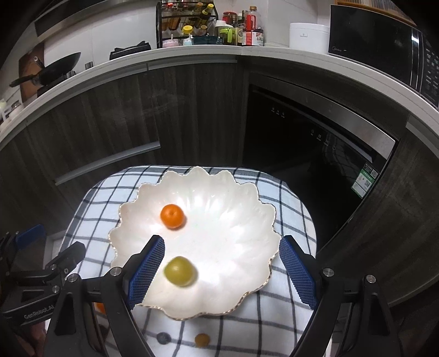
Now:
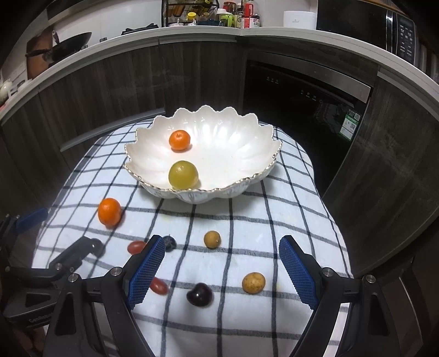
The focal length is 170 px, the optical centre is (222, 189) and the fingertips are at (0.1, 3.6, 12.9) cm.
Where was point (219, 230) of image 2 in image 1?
[209, 330]
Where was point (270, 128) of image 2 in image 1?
[271, 208]
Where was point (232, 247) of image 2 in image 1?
[220, 345]
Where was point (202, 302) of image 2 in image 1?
out of view
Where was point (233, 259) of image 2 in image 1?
[221, 354]
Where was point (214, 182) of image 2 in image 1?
[206, 278]
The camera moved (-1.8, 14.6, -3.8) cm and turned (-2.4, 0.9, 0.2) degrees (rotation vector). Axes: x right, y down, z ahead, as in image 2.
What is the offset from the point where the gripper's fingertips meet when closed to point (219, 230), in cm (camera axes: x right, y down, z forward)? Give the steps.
In image 1: (209, 330)
Lens distortion: too large to triangulate
Depth ≈ 23.7 cm
Right of the camera ≈ -0.3 cm
Down from the camera ≈ 5.9 cm
Offset = (right, down, depth) - fingertips = (-0.3, 5.9, 23.7) - (0.1, 3.6, 12.9) = (-0.4, 2.3, 10.8) cm
Between the fingers? no
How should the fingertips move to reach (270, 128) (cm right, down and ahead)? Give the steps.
In image 1: (271, 208)
Lens distortion: too large to triangulate
Depth ≈ 31.6 cm
Right of the camera ≈ 9.7 cm
Down from the camera ≈ -12.3 cm
Offset = (right, down, depth) - fingertips = (9.7, -12.3, 31.6) - (0.1, 3.6, 12.9) = (9.6, -15.9, 18.7) cm
Between the fingers? no
